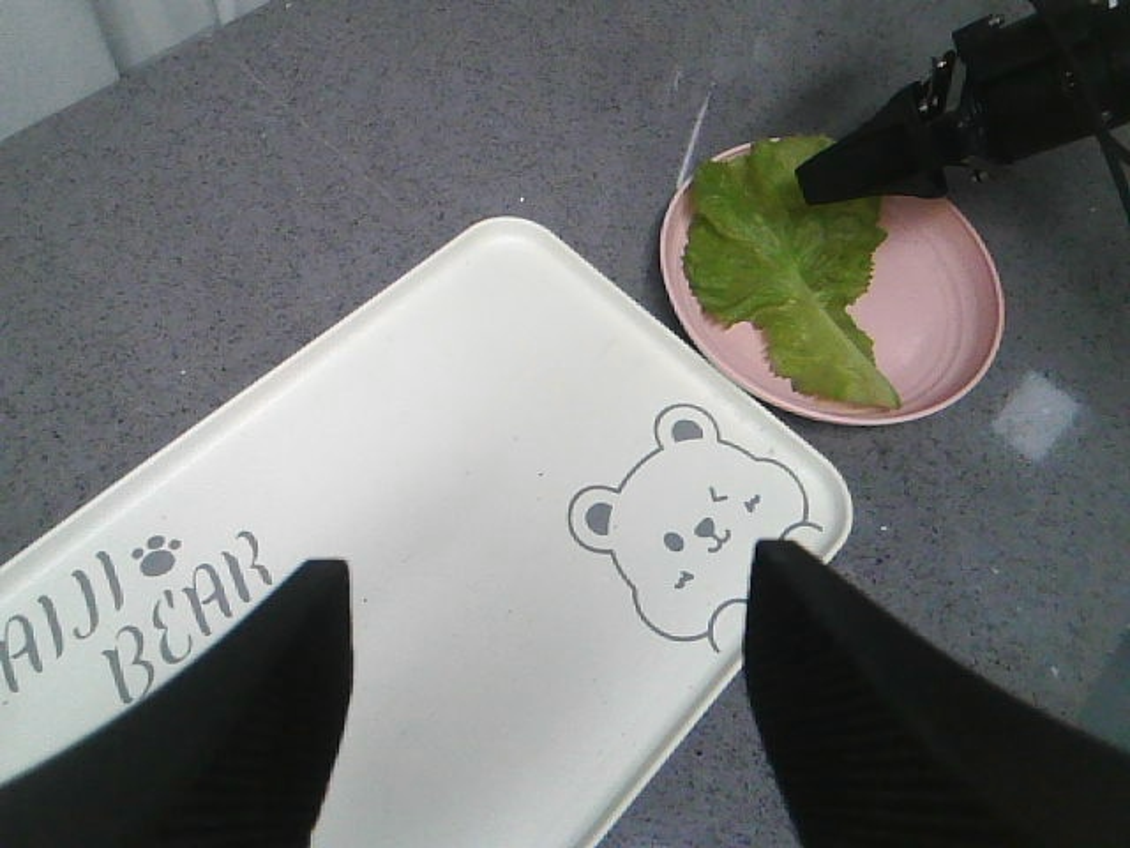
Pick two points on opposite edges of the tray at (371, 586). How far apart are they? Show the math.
Real size ≈ 26.7 cm
Endpoints: (185, 432), (629, 799)
Size in pixels = √((629 - 185)² + (799 - 432)²) = 576 px
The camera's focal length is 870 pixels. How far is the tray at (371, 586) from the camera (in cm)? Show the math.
Distance = focal length · real size / size in pixels = 870 · 26.7 / 576 = 40.3 cm
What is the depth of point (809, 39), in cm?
63.6
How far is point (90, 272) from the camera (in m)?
0.49
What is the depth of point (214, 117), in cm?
55.0
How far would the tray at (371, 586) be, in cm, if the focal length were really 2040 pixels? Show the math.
Distance = focal length · real size / size in pixels = 2040 · 26.7 / 576 = 94.6 cm
